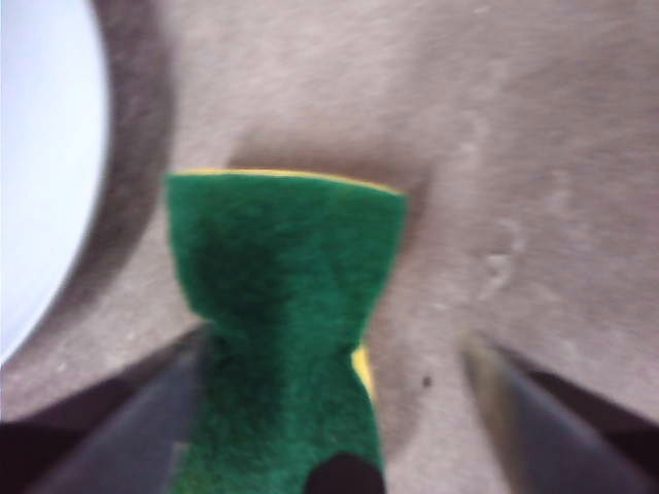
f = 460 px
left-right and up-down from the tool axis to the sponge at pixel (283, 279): 15 millimeters to the left, then 19 millimeters up
